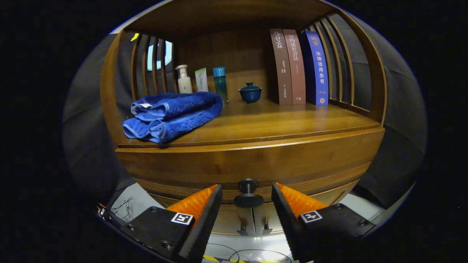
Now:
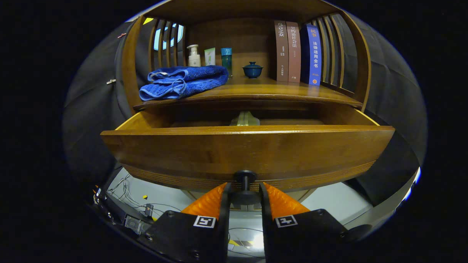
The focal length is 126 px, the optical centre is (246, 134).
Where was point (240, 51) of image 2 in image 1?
[234, 70]
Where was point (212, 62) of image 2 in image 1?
[204, 86]
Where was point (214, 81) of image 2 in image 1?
[205, 115]
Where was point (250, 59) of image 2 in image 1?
[247, 80]
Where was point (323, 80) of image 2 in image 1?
[331, 97]
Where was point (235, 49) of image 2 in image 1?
[229, 68]
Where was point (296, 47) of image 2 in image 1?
[298, 60]
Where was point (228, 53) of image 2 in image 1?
[221, 74]
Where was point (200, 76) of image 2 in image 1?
[186, 110]
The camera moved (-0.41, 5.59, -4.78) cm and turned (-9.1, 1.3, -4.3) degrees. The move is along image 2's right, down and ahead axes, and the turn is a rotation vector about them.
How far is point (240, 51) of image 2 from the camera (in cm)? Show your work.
Same point in image 1: (234, 70)
Lens distortion: too large to triangulate
Estimated depth ≈ 41.5 cm
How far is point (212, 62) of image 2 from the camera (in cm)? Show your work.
Same point in image 1: (204, 86)
Lens distortion: too large to triangulate
Estimated depth ≈ 36.9 cm
